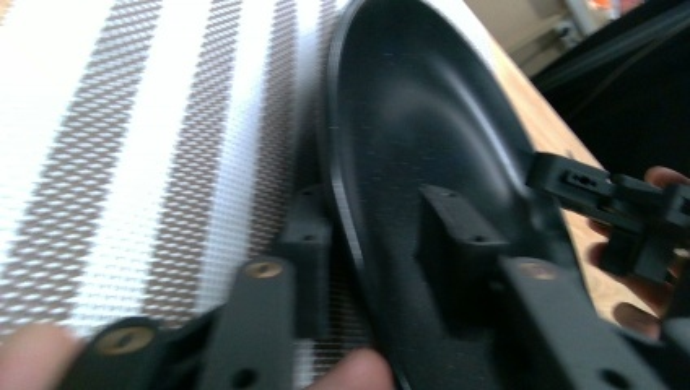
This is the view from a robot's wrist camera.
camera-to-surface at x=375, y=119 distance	0.151 meters.
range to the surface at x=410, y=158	0.166 meters.
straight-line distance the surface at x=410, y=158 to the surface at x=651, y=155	1.617 meters.
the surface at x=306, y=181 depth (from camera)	0.110 meters.
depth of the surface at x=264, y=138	0.111 meters.
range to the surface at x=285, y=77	0.126 meters.
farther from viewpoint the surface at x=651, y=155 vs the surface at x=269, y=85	The surface at x=651, y=155.
